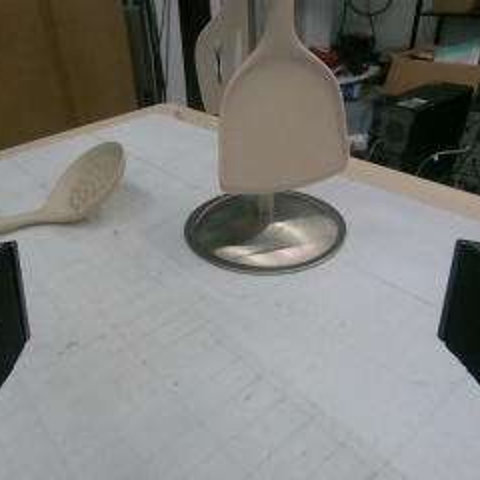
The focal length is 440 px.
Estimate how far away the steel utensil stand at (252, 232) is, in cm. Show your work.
True span: about 14.2 cm
Edge pixels: (185, 232), (343, 232)
Span in pixels = 343 - 185 = 158 px
Distance = focal length * true span / span in pixels = 440 * 14.2 / 158 = 39.5 cm
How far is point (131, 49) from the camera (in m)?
2.15
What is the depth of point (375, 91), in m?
2.92
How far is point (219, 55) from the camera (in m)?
0.36
